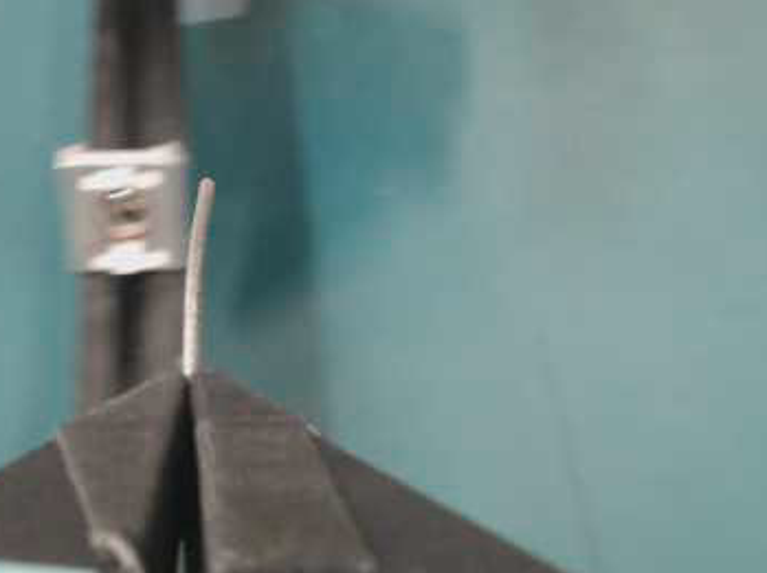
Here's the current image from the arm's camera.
From this vantage point, how far off is the fitting located at (x=121, y=211)? Roughly is fine.
246 mm
the fitting located at (x=121, y=211), width
Roughly is fine.
20 mm
